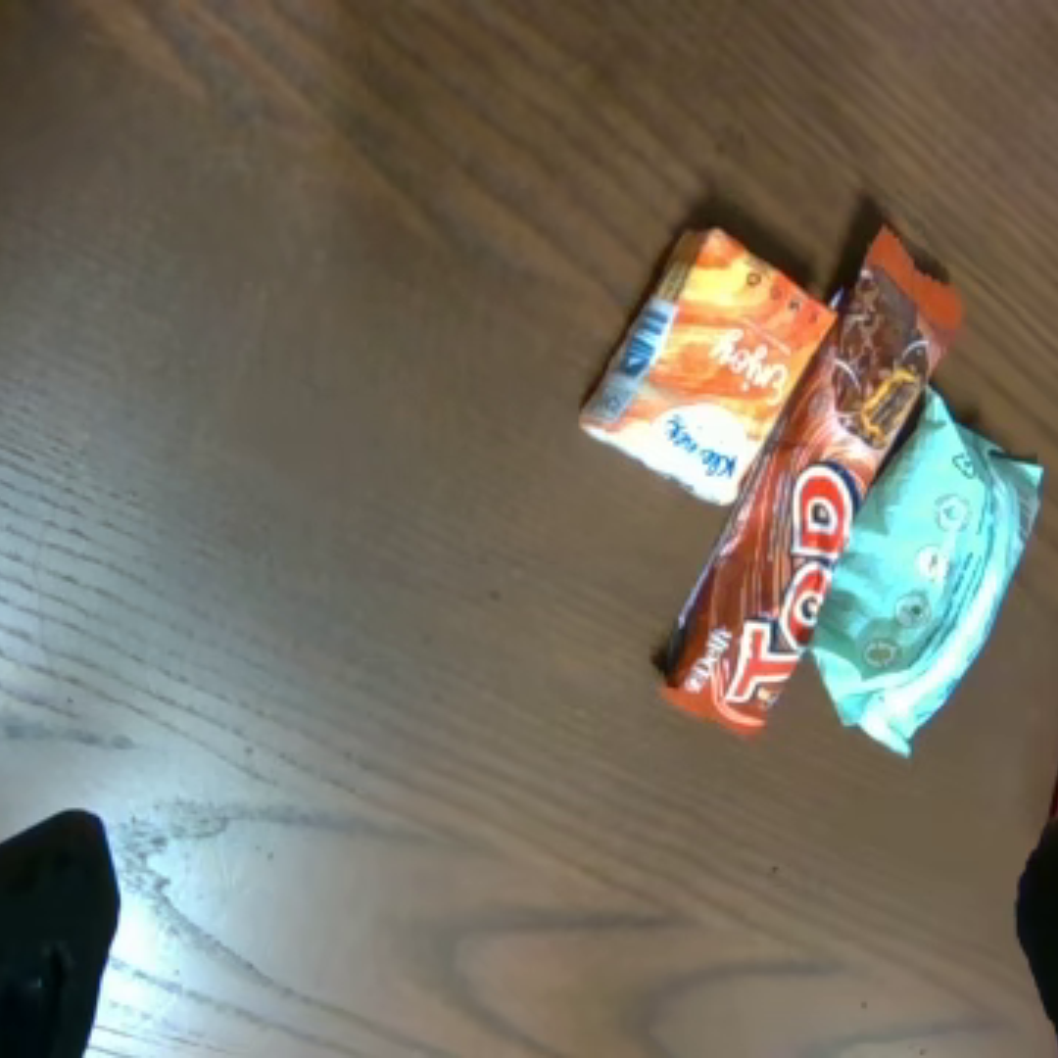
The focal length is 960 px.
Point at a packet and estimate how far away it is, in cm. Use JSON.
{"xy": [747, 618], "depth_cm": 33.3}
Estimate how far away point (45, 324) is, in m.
0.265
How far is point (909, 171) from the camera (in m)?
0.332
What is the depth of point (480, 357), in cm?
30.3
